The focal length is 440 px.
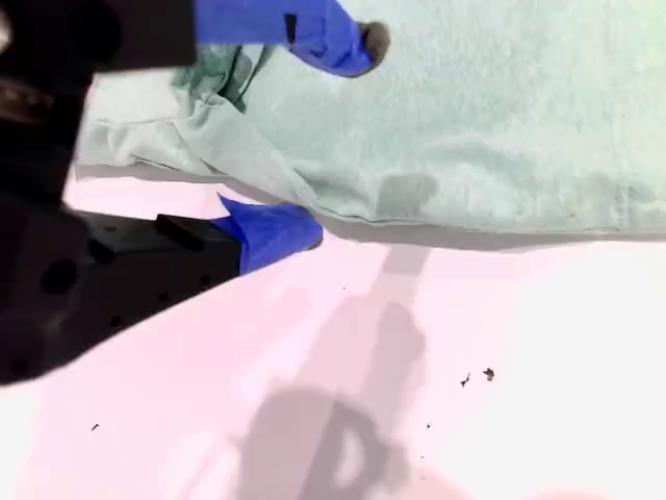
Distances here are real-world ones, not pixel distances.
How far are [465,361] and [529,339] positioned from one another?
0.059 ft

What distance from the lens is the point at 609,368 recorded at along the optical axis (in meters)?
0.106

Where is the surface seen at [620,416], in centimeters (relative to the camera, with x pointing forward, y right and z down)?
(10.3, 5.9, 4.3)

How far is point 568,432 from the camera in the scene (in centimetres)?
10.7

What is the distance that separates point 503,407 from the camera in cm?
11.4

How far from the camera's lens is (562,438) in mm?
107

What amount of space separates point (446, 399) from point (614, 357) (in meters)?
0.042

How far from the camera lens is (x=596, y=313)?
0.363 ft

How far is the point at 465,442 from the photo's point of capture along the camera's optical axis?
116 mm

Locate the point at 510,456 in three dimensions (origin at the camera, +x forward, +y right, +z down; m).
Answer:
(0.111, 0.037, 0.058)

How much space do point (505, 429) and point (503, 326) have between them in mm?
27

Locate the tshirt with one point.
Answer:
(489, 125)

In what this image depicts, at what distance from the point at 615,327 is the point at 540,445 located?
0.116ft

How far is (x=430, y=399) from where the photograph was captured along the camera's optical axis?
0.123 m

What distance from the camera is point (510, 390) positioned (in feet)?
0.375
